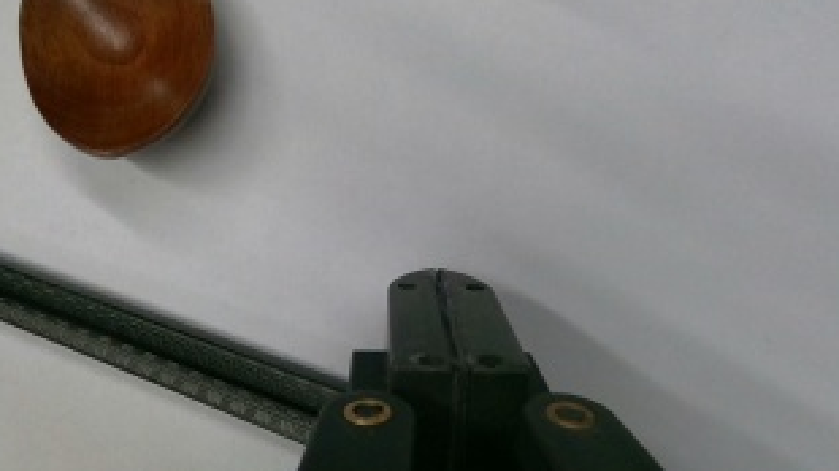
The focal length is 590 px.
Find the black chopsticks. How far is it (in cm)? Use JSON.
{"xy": [58, 315], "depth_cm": 11.7}
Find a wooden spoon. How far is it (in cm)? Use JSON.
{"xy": [120, 44], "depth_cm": 12.9}
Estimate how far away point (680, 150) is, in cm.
11.5
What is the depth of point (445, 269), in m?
0.113
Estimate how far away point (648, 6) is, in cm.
12.3
